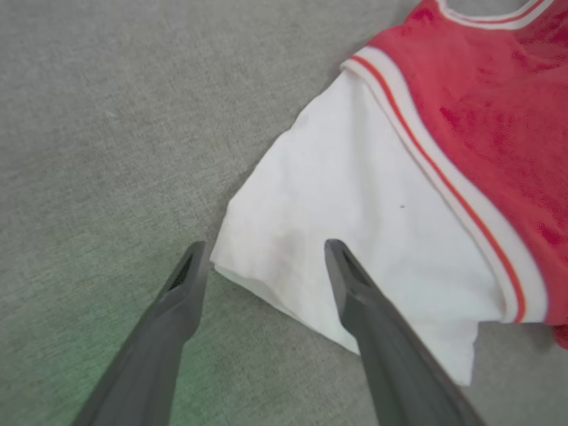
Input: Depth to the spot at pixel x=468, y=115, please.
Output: Approx. 5.9 inches
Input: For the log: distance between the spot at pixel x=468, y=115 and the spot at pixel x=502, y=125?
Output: Approx. 0.6 inches
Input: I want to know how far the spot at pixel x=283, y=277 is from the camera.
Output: Approx. 4.7 inches
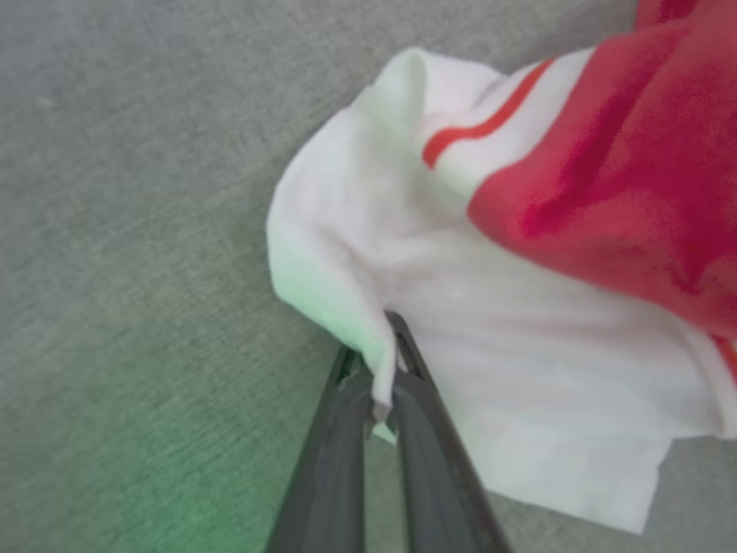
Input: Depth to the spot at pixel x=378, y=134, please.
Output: Approx. 3.6 inches
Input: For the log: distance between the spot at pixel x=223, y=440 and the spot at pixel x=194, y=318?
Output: Approx. 1.1 inches
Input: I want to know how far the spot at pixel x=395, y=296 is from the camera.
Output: Approx. 3.8 inches
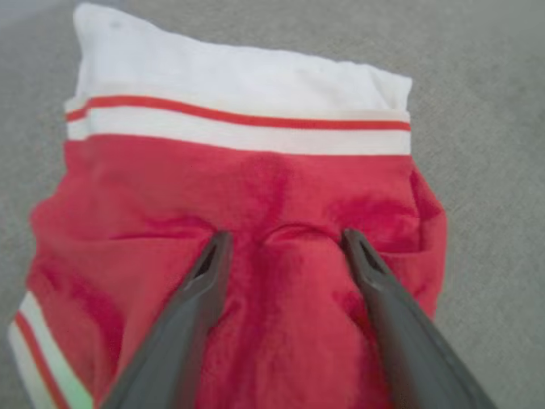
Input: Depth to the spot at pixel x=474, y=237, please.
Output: Approx. 6.0 inches
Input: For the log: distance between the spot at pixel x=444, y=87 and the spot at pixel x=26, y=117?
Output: Approx. 10.6 inches
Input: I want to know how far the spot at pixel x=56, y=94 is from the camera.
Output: Approx. 6.9 inches
